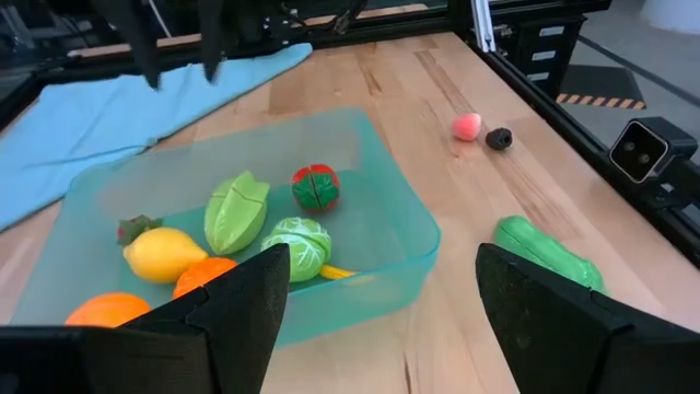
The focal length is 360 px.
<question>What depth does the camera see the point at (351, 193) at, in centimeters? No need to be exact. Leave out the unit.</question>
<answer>35</answer>
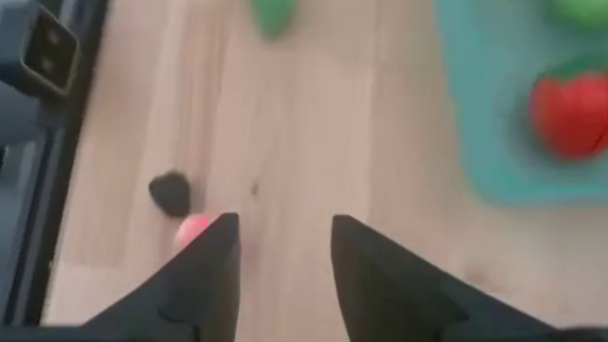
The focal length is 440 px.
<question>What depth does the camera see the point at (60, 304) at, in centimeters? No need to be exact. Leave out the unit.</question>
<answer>24</answer>
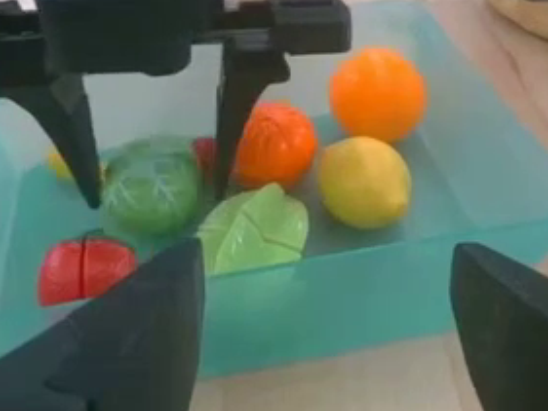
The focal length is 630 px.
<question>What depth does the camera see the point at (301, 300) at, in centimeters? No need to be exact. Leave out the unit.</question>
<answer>23</answer>
